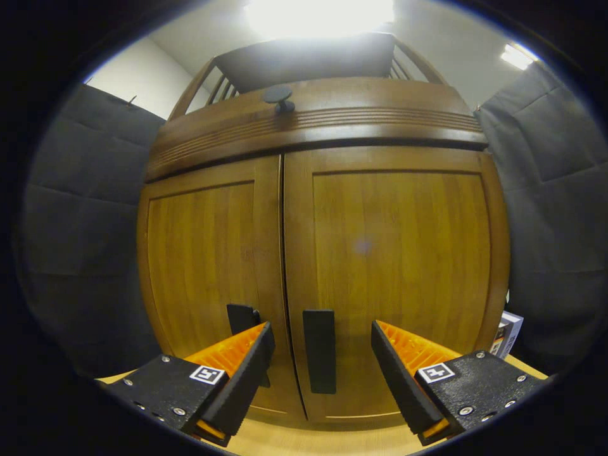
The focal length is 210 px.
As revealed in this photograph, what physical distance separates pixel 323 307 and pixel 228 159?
240mm

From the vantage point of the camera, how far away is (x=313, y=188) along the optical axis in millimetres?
217

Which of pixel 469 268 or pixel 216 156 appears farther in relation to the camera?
pixel 216 156

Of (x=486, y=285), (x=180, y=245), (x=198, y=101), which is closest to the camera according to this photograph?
(x=486, y=285)

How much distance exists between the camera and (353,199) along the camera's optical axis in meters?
0.207

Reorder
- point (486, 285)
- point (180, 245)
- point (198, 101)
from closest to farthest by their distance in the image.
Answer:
1. point (486, 285)
2. point (180, 245)
3. point (198, 101)

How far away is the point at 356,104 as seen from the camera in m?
0.220

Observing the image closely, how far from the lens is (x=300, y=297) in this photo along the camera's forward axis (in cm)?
20.8

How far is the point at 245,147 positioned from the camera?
241 millimetres

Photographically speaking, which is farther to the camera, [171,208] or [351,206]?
[171,208]

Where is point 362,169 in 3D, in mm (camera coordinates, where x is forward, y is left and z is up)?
(207, -63, 73)

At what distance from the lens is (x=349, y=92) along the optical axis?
225mm

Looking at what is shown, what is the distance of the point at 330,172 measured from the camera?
216 millimetres

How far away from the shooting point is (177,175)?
268 mm

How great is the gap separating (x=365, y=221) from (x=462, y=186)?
131mm

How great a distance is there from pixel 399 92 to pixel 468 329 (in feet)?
1.240

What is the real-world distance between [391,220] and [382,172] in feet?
0.197

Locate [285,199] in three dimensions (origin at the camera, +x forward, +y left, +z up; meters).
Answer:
(0.223, 0.021, 0.035)

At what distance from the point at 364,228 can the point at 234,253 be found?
15.1 cm

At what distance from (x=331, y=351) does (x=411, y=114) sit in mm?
338

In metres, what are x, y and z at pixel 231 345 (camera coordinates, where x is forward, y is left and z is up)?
(0.106, 0.049, -0.085)

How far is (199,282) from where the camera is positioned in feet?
0.771
